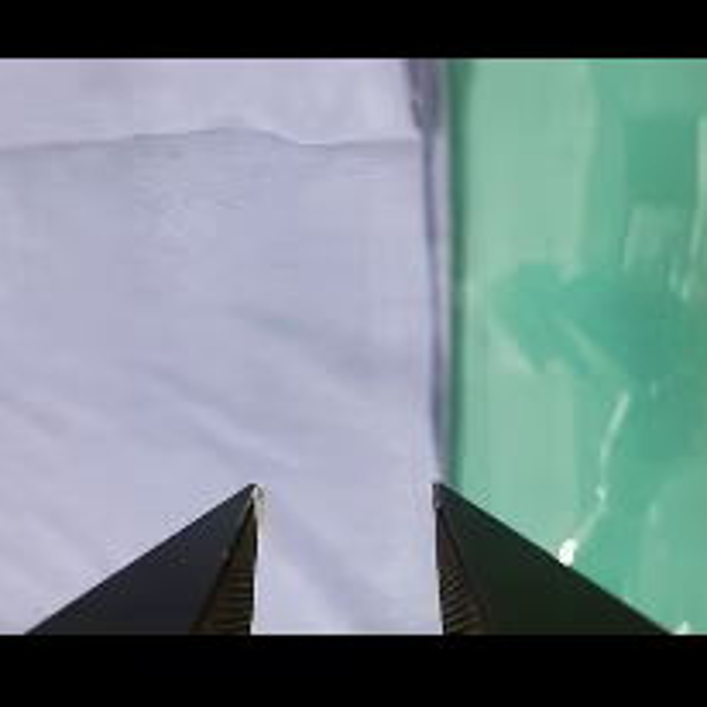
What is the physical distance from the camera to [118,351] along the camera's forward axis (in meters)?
0.313

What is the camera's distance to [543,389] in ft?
0.880

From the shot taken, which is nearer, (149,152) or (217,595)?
(217,595)

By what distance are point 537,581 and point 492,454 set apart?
161 millimetres

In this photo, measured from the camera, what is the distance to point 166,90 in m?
0.283

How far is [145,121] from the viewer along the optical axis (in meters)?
0.288

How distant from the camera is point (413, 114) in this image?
10.26 inches

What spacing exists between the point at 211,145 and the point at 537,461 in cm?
16.0

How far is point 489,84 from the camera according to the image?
0.253m

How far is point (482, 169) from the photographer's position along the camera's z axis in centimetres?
25.8

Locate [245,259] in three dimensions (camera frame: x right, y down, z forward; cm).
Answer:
(-4.0, -3.5, 28.7)

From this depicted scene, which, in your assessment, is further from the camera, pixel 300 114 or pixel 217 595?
pixel 300 114

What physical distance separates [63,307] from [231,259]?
0.080m

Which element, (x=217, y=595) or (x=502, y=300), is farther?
(x=502, y=300)

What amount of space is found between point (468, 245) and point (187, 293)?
0.351 ft

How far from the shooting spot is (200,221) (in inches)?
11.40

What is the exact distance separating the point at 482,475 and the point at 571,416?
0.124 feet

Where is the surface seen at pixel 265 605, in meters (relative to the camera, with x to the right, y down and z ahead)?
(-0.036, 0.106, 0.323)

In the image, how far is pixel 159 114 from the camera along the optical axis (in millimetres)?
285

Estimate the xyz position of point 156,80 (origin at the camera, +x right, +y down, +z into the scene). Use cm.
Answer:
(-7.1, -9.8, 28.3)

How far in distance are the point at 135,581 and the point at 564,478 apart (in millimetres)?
189
